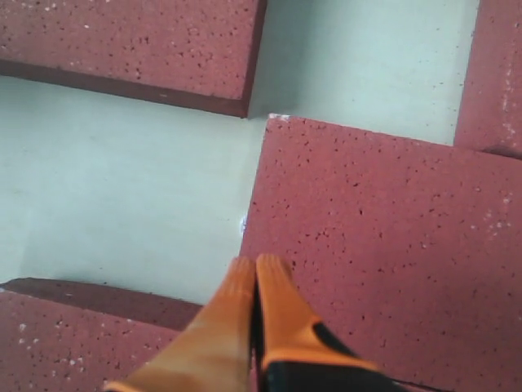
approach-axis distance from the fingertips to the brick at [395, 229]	78 millimetres
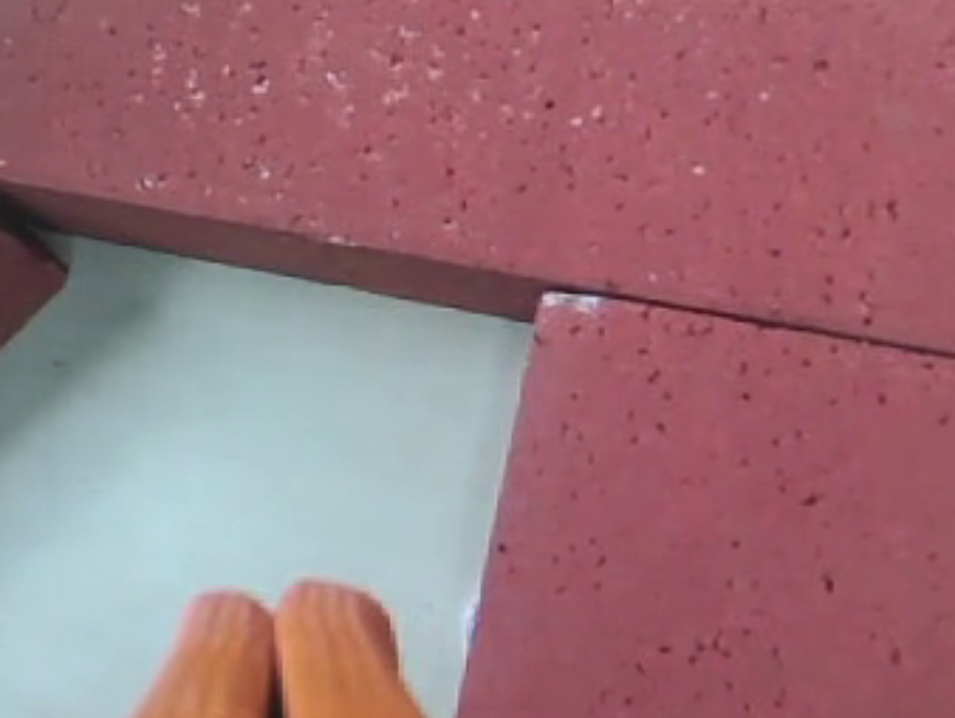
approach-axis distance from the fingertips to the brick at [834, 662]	96 millimetres
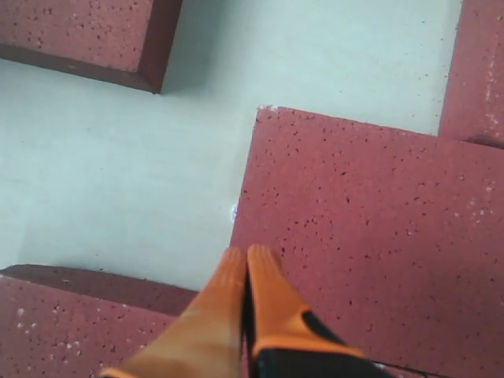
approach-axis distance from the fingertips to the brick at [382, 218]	78 millimetres
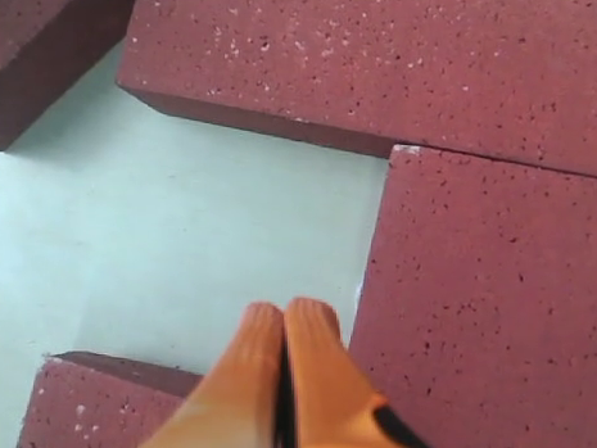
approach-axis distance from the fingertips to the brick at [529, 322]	96 millimetres
